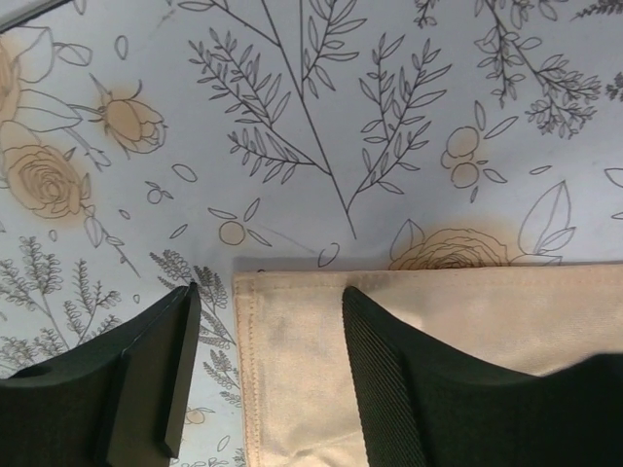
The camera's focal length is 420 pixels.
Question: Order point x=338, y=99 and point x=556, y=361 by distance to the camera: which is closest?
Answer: point x=338, y=99

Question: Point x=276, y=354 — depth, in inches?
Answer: 6.5 inches

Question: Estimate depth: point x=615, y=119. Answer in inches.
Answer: 4.9 inches

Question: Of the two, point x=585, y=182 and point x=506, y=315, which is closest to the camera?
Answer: point x=585, y=182

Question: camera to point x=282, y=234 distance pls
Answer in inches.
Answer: 5.5 inches

